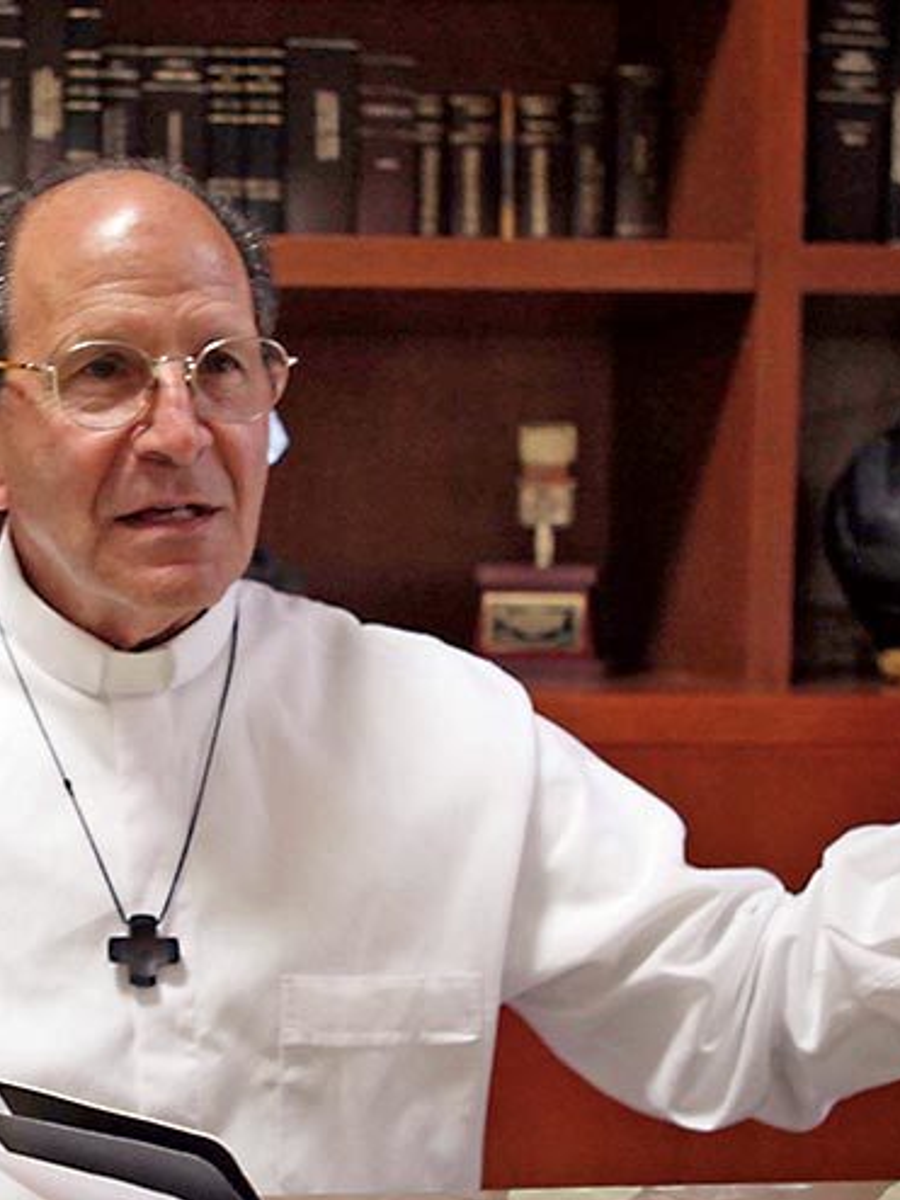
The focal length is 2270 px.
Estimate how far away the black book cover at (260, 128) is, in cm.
249.4
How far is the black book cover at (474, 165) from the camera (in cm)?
256.1
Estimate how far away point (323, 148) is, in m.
2.50
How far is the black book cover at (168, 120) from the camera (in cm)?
248.6
